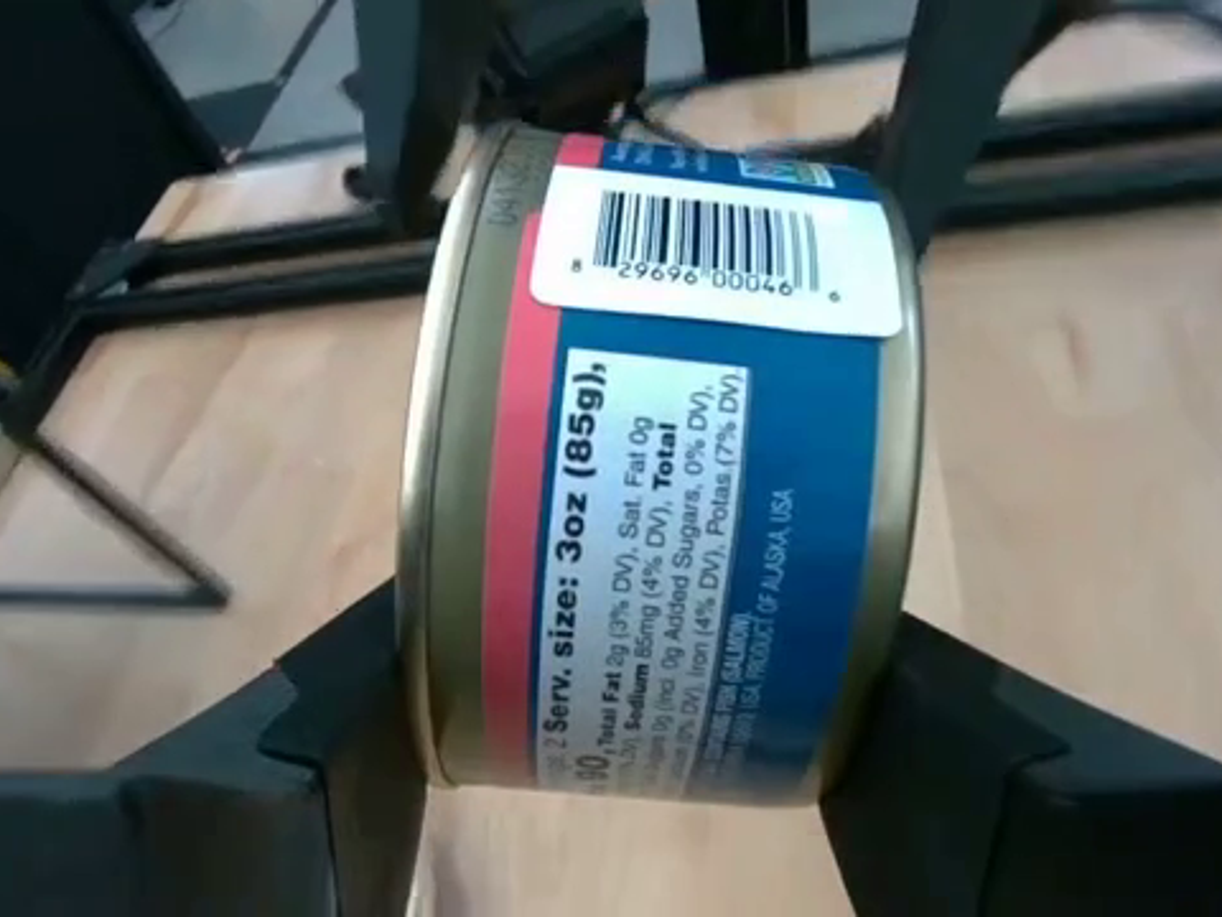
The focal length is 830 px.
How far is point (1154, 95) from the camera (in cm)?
42.2
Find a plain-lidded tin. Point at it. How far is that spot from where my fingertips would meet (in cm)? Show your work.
Where the fingertips would meet: pixel (605, 609), depth ≈ 11.0 cm
Plain-lidded tin: pixel (665, 403), depth ≈ 6.9 cm
Forward = object depth - fingertip depth = 6.9 - 11.0 = -4.1 cm
Right of the fingertips ≈ 0.1 cm
Down from the fingertips ≈ -2.4 cm
Distance = √(forward² + right² + down²) = √((-4.1)² + 0.1² + (-2.4)²) = 4.8 cm
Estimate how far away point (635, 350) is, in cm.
7.0
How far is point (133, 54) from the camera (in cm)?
145.9
